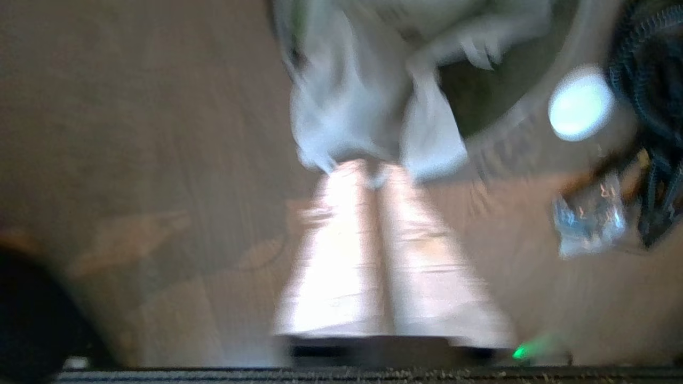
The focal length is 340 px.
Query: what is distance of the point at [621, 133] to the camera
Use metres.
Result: ~0.64 m
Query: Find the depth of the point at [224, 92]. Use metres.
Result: ~0.51 m
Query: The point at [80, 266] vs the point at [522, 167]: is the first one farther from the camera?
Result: Nope
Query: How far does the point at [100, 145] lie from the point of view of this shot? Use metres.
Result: ~0.51 m
